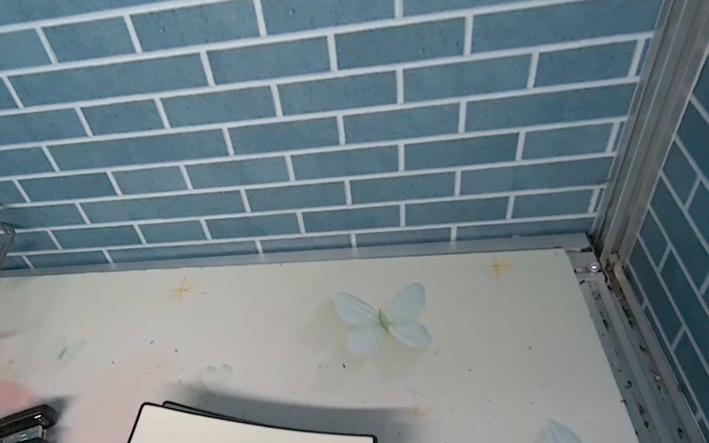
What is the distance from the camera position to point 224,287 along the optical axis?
24.09 inches

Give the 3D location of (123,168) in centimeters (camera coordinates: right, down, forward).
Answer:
(-27.8, -5.8, 58.1)

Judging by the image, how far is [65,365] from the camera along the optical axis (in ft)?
1.77

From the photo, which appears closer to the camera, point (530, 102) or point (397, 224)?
point (530, 102)

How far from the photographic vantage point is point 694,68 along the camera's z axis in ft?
1.62

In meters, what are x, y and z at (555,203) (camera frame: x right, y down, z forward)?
(0.224, -0.018, 0.614)

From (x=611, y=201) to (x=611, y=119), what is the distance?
102 millimetres

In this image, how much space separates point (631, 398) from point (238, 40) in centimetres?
49.0

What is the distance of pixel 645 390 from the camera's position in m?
0.52

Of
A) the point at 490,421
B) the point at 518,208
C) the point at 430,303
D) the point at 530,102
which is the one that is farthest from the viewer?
the point at 518,208

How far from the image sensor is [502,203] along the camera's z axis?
61.6 cm

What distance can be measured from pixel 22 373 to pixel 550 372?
1.855 feet

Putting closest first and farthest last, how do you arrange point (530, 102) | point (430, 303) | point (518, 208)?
point (530, 102), point (430, 303), point (518, 208)

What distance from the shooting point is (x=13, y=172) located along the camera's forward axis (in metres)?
0.58

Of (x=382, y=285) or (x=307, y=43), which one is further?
(x=382, y=285)

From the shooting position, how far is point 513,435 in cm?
47.2

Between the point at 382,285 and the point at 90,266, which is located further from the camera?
the point at 90,266

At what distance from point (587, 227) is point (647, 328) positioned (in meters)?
0.12

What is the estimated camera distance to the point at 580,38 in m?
0.49

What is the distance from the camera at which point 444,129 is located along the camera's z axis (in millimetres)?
554

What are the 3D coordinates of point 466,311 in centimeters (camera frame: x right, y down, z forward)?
(11.7, 9.2, 56.9)

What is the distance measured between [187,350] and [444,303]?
0.29 m

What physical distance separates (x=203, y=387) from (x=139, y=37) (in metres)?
0.34
